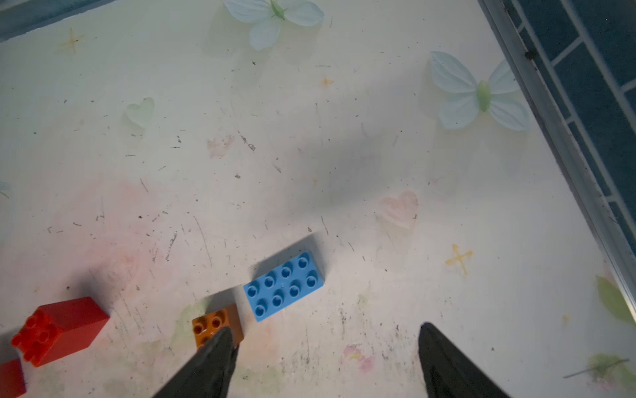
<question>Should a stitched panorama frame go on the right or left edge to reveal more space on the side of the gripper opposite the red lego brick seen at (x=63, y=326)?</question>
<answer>right</answer>
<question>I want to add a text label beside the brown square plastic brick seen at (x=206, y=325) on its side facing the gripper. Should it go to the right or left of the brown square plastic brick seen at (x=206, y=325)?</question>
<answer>right</answer>
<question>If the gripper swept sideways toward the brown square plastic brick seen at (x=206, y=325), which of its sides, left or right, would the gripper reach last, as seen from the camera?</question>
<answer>left</answer>
